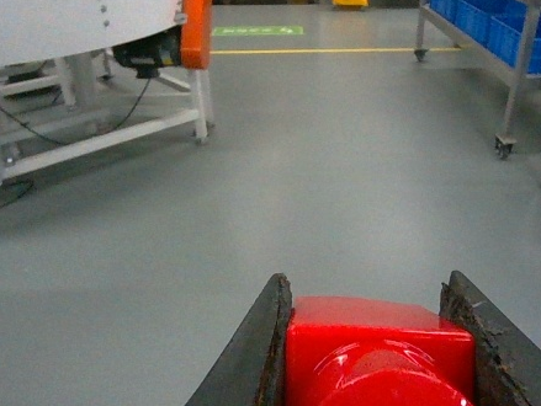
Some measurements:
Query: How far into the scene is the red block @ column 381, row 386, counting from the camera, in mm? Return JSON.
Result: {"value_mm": 66}
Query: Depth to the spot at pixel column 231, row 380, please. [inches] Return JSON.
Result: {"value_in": 2.8}
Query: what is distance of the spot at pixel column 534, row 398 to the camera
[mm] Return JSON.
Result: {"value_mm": 67}
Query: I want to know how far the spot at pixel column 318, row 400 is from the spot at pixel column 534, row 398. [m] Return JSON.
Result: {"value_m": 0.031}
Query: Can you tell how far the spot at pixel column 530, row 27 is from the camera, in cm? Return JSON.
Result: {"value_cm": 186.5}
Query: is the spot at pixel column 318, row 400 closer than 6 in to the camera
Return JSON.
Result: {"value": true}
